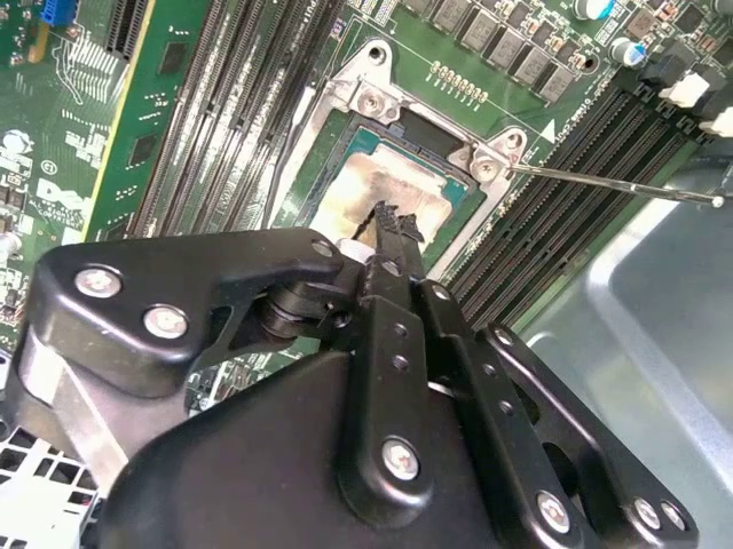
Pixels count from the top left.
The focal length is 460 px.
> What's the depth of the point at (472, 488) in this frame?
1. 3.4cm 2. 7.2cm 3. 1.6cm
2.
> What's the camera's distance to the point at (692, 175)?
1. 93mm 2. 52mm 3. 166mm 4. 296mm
3.
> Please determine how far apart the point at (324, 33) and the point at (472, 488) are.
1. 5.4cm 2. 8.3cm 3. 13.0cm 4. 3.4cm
3.
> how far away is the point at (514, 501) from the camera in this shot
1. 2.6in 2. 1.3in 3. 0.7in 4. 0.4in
1.
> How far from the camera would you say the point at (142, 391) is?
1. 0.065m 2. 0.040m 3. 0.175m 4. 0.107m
1.
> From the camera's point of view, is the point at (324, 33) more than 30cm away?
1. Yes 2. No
2.
